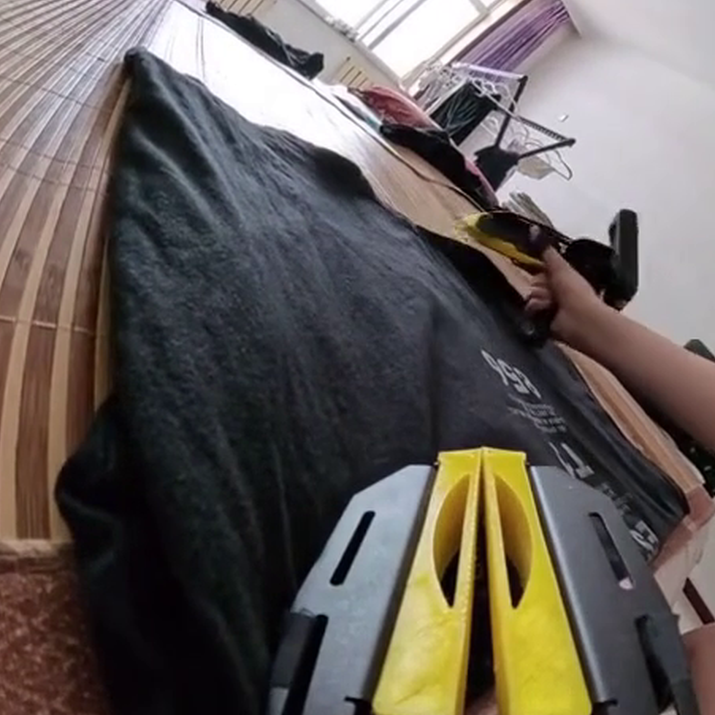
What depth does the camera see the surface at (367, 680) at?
approximately 0.06 m
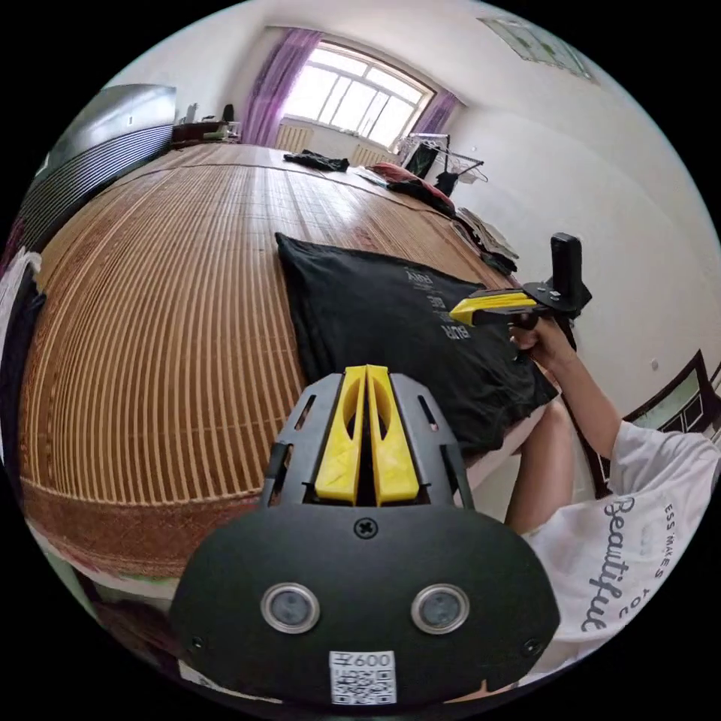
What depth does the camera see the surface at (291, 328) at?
approximately 0.29 m
